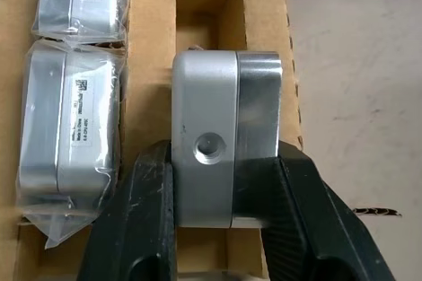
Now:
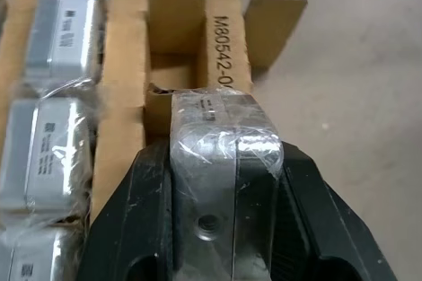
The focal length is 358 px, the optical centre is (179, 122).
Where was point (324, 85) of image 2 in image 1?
[332, 23]
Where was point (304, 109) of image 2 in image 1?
[308, 40]
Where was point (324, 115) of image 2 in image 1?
[327, 51]
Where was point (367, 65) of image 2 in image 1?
[376, 15]
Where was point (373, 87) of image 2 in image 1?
[378, 36]
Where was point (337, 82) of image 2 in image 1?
[344, 23]
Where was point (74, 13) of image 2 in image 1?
out of view
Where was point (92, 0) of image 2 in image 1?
out of view
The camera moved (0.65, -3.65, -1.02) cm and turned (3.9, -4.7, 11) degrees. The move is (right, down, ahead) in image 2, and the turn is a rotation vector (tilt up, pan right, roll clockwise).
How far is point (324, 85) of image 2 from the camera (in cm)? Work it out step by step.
Same point in image 1: (332, 23)
Lens distortion: small
Without the rotation = (332, 23) rotated by (-3.9, 4.7, -11) degrees = (344, 15)
Parallax in y = 15 - 85 = -70 px
Pixels from centre = 15 - 122 = -107 px
Depth = (focal length · move down - pixels from centre · move ahead) / parallax = (358 · (-3.65) - (-107) · (-1.02)) / (-70) = (-1306.7 - 109.14) / (-70) = -1415.84 / (-70) = 20.2 cm
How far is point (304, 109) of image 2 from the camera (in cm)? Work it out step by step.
Same point in image 1: (308, 40)
Lens distortion: small
Without the rotation = (308, 40) rotated by (-3.9, 4.7, -11) degrees = (323, 37)
Parallax in y = 37 - 109 = -72 px
Pixels from centre = 37 - 122 = -85 px
Depth = (focal length · move down - pixels from centre · move ahead) / parallax = (358 · (-3.65) - (-85) · (-1.02)) / (-72) = (-1306.7 - 86.7) / (-72) = -1393.4 / (-72) = 19.4 cm
